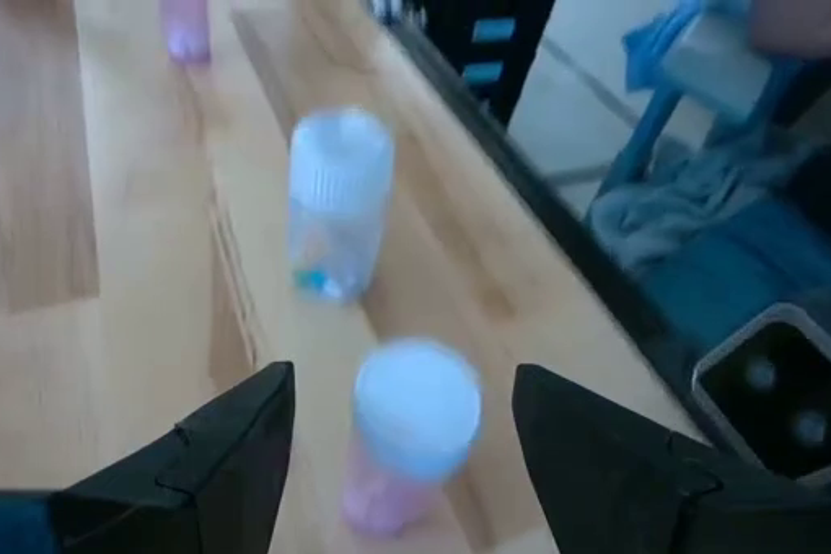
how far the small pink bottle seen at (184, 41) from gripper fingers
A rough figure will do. 25 cm
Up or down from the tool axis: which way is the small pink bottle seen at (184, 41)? up
